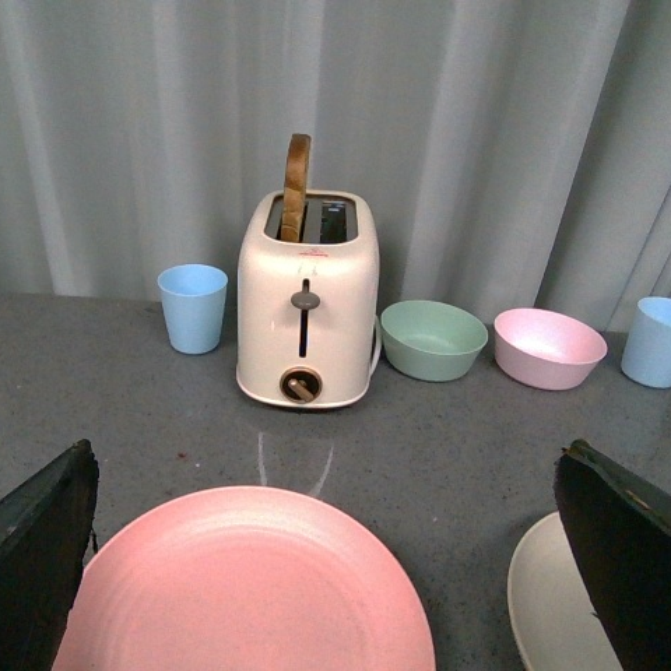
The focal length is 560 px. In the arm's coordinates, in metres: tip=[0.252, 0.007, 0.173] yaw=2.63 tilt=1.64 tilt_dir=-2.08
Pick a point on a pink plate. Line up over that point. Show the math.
Pink plate: pixel (249, 589)
Going straight down, the gripper lands: below the image
Gap right in the image ≈ -0.021 m
Gap up in the image ≈ 0.192 m
Image right, in the arm's axes = (cos(yaw), sin(yaw)) = (cos(2.63), sin(2.63)) = (-0.872, 0.490)
Image up, in the arm's axes = (-sin(yaw), cos(yaw)) = (-0.490, -0.872)
Move = gap right · image right + gap up · image up = -0.021 · (-0.872, 0.490) + 0.192 · (-0.490, -0.872) = (-0.076, -0.178) m
New position = tip + move = (0.252, 0.007) + (-0.076, -0.178) = (0.176, -0.171) m
Distance to move = √((-0.076)² + (-0.178)²) = 0.194 m
Lined up already (within 0.02 m)? 0.194 ≥ 0.02, so no
